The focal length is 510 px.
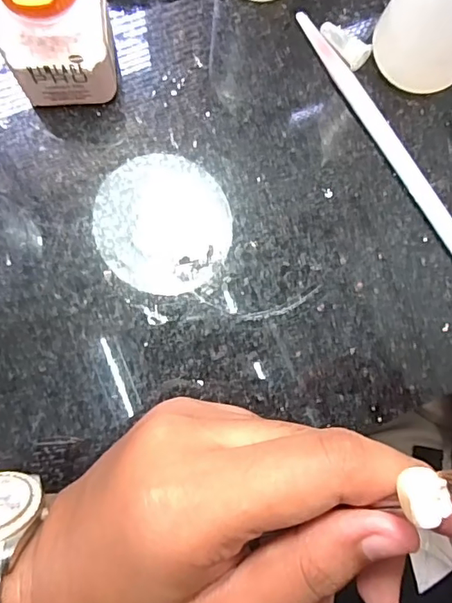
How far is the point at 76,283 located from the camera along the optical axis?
0.218m

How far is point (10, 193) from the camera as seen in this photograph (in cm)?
21.7

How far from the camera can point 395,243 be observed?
0.232 meters

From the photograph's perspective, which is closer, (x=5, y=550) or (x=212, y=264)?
(x=5, y=550)

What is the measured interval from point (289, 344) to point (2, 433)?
125 millimetres

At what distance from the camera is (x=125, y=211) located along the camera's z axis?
0.222m

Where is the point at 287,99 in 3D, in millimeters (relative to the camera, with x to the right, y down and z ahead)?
(29, -95, 234)

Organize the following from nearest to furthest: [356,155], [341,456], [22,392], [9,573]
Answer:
[341,456]
[9,573]
[22,392]
[356,155]

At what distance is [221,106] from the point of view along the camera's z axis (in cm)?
23.0

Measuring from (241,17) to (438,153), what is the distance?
0.114 m

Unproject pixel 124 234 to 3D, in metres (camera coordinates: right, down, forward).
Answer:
(-0.045, -0.030, 0.221)

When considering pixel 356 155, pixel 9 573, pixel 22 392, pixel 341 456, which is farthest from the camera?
pixel 356 155

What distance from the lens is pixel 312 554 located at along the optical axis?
0.410 ft

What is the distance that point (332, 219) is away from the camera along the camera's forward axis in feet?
0.758

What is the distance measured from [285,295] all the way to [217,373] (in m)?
0.045

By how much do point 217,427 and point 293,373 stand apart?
0.091 meters

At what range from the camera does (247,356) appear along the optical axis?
0.728ft

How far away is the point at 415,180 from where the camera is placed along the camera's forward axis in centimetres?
23.4

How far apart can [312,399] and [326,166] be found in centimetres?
10.6

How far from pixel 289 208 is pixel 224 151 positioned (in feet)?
0.130

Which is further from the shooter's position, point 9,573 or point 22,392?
point 22,392

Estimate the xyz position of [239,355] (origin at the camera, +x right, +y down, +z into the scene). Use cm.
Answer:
(0.6, 2.3, 22.1)

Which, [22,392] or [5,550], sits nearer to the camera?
[5,550]
